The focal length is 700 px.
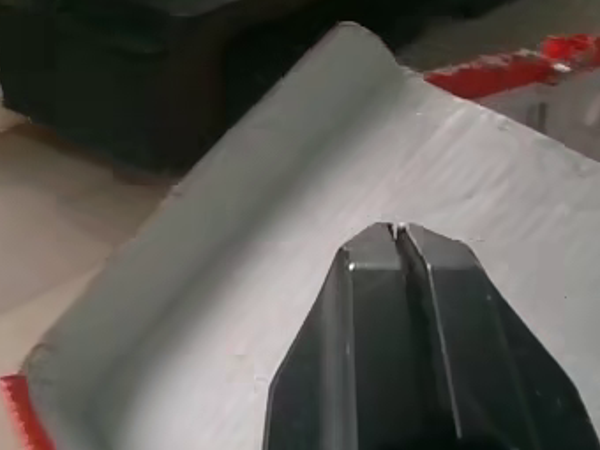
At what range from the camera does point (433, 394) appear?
0.06 meters

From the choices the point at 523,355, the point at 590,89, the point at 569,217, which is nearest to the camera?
the point at 523,355

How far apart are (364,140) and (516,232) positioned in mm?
57

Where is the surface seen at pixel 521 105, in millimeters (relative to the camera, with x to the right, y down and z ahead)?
(84, -46, 261)

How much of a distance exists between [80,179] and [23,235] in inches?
1.73

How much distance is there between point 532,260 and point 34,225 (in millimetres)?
196

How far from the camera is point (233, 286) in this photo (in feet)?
0.63

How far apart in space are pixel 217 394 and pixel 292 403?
11.4 centimetres

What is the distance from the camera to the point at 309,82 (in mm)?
208

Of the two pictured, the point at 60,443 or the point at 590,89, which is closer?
the point at 60,443

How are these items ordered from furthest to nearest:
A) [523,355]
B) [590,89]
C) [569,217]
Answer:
[590,89] → [569,217] → [523,355]

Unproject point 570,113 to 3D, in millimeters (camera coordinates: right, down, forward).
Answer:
(113, -46, 285)

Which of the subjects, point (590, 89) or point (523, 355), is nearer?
point (523, 355)

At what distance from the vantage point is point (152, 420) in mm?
182

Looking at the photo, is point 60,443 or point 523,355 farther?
point 60,443

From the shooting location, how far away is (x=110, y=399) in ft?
0.63

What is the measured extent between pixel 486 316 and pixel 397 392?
13 millimetres

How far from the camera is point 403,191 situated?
0.613 feet

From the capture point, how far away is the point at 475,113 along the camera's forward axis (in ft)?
0.63

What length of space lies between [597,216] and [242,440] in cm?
9.9

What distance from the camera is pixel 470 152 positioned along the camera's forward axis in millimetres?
185

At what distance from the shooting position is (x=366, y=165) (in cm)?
19.8

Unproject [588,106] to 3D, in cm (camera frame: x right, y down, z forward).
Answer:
(12.3, -5.1, 29.1)
